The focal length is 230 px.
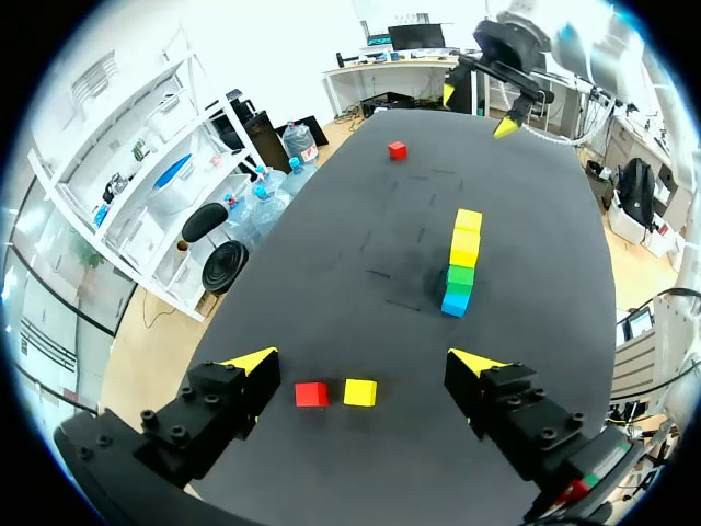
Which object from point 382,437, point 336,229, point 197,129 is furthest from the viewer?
point 197,129

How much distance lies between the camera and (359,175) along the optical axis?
48.5 centimetres

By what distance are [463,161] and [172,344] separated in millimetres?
2076

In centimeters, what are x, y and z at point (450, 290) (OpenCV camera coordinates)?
(10.5, 2.7, 25.7)

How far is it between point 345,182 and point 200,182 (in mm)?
1151

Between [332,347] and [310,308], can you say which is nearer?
[332,347]

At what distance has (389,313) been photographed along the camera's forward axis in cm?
30.5

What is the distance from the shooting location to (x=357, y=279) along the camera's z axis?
0.344 metres

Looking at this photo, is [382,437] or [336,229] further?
[336,229]

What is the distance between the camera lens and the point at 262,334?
33.0cm

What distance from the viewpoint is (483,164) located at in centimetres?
42.3

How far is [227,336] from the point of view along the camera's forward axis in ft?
1.116

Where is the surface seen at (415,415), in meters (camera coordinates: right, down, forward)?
(0.064, 0.174, 0.226)

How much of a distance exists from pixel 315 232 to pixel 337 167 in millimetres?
214

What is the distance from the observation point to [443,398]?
22.9 centimetres

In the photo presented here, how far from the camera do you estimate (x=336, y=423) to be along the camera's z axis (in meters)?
0.239

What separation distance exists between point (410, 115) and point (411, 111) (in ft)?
0.150

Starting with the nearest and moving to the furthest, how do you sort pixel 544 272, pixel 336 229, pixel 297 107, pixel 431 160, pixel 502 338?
pixel 502 338 → pixel 544 272 → pixel 336 229 → pixel 431 160 → pixel 297 107

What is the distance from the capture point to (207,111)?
36.59 inches

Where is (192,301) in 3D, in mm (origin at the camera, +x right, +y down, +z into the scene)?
(-1132, 226, 1232)

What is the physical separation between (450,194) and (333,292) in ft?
0.909

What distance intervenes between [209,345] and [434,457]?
0.397m
